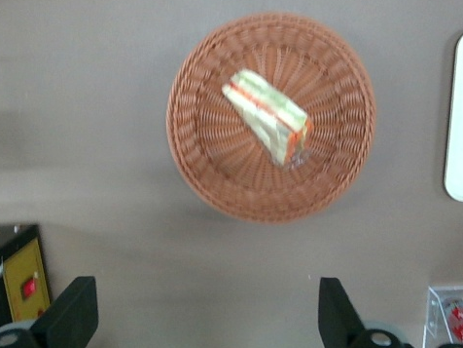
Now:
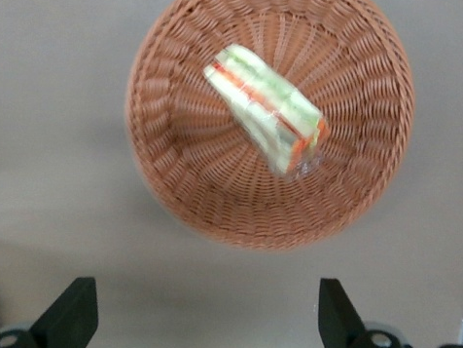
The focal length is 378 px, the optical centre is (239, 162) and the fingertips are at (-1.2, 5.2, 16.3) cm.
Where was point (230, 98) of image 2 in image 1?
[242, 107]
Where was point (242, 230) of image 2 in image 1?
[251, 208]
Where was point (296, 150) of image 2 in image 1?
[290, 142]
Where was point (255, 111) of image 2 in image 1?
[261, 115]
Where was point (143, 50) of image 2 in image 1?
[180, 74]
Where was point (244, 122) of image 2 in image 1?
[253, 124]
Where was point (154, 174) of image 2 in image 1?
[185, 165]
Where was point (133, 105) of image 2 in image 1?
[172, 113]
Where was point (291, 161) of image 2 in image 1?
[287, 151]
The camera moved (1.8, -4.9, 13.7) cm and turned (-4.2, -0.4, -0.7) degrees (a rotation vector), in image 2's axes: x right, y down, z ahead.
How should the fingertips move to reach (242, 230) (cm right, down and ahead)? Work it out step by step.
Same point in image 1: (251, 208)
Lens distortion: small
With the camera's turn undone = (251, 208) rotated by (4.2, 0.4, 0.7) degrees = (253, 180)
Disparity in y = 180 - 230 = -50 px
Pixels from centre = 180 - 162 = 18 px
Depth = (focal length × move down - pixels from centre × move ahead) / disparity = (378 × (-4.9) - 18 × 13.7) / (-50) = (-1852.2 - 246.6) / (-50) = -2098.8 / (-50) = 42.0 cm
Right of the camera = (x - centre x) × depth / focal length = (242 - 239) × 42.0 / 378 = 0.3 cm
Down from the camera = (y - centre y) × depth / focal length = (230 - 162) × 42.0 / 378 = 7.6 cm
From the fingertips = (right, down, depth) - fingertips = (0.3, 7.6, 42.0) - (-1.2, 5.2, 16.3) = (1.5, 2.4, 25.7) cm
Between the fingers? no
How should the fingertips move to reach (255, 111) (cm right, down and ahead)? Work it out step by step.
Same point in image 1: (261, 115)
Lens distortion: small
With the camera's turn undone = (261, 115) rotated by (4.2, 0.4, 0.7) degrees = (265, 87)
Disparity in y = 87 - 111 = -24 px
Pixels from centre = 87 - 162 = -75 px
Depth = (focal length × move down - pixels from centre × move ahead) / disparity = (378 × (-4.9) - (-75) × 13.7) / (-24) = (-1852.2 - (-1027.5)) / (-24) = -824.7 / (-24) = 34.4 cm
Right of the camera = (x - centre x) × depth / focal length = (255 - 239) × 34.4 / 378 = 1.5 cm
Down from the camera = (y - centre y) × depth / focal length = (111 - 162) × 34.4 / 378 = -4.6 cm
From the fingertips = (right, down, depth) - fingertips = (1.5, -4.6, 34.4) - (-1.2, 5.2, 16.3) = (2.7, -9.8, 18.1) cm
Between the fingers? no
